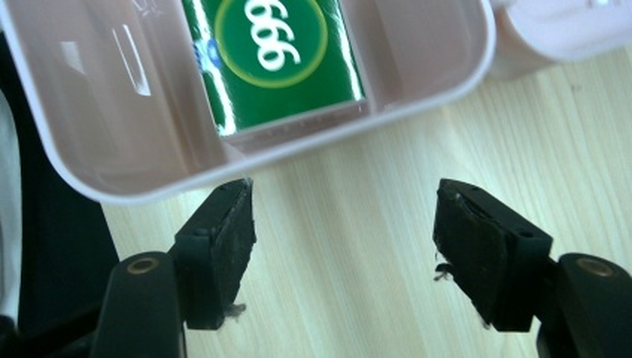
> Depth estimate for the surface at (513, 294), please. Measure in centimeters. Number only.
6.9
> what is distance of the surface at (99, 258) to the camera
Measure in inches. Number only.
11.0
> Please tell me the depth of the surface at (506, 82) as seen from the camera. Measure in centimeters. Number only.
25.2
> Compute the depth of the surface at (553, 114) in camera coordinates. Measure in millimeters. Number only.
255
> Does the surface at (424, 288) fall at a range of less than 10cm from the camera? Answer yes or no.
no
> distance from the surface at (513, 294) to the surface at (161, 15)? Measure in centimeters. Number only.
26.1
